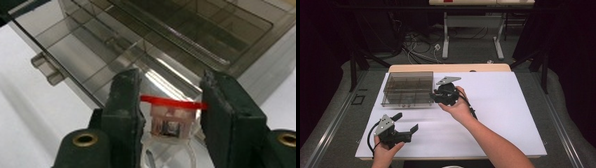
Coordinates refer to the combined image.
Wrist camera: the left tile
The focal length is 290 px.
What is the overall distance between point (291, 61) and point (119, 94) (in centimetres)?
23.2

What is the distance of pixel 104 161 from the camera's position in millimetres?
63

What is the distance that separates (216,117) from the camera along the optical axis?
8.5 cm

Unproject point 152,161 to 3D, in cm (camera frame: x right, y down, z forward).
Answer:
(0.2, 4.5, 17.4)

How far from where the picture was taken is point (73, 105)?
1.012 ft

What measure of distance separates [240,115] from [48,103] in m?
0.27

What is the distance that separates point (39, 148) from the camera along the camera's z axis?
0.919 ft

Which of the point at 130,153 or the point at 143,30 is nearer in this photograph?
the point at 130,153

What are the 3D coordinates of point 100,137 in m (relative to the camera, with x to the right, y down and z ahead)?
(-0.011, 0.013, 0.072)

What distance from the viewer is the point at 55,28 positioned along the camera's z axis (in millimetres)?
264

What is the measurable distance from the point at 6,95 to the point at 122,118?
0.955 ft

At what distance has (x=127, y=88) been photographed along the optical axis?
0.09 m

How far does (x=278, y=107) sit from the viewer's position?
283 mm

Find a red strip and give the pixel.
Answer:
(170, 103)

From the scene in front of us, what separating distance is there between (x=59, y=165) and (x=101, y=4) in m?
0.23

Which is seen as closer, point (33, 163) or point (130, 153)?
point (130, 153)

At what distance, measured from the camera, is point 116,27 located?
263 mm

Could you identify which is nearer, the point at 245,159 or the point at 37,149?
the point at 245,159
